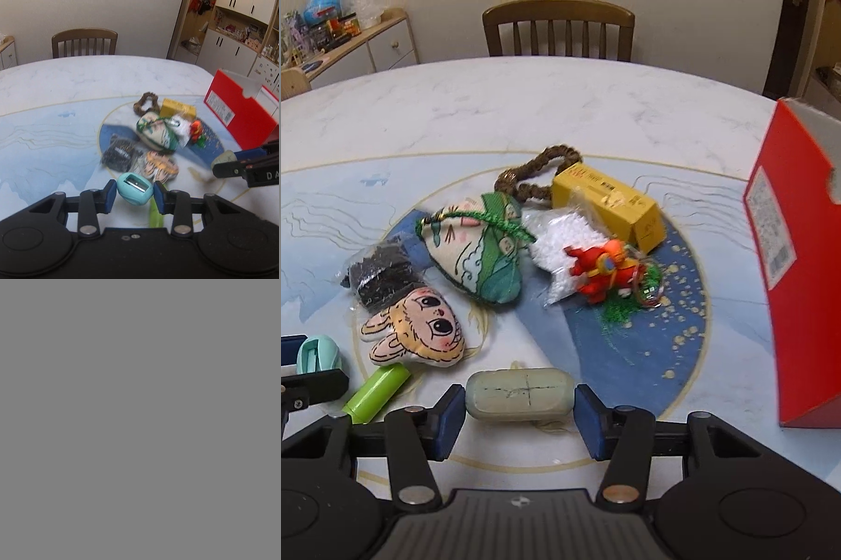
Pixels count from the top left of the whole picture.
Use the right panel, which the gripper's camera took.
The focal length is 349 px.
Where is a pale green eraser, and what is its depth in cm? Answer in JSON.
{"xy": [520, 395], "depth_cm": 13.9}
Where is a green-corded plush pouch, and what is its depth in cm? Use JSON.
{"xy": [480, 254], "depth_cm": 20.0}
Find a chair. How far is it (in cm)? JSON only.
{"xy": [558, 11], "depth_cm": 74.0}
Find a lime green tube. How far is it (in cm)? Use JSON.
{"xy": [376, 392], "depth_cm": 18.1}
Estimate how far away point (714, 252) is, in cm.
23.1
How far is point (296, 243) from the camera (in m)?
0.28
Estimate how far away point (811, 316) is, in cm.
14.9
